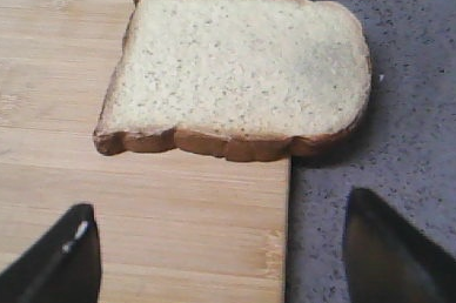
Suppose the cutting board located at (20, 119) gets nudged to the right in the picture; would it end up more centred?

Yes.

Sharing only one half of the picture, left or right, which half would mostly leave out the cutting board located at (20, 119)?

Right.

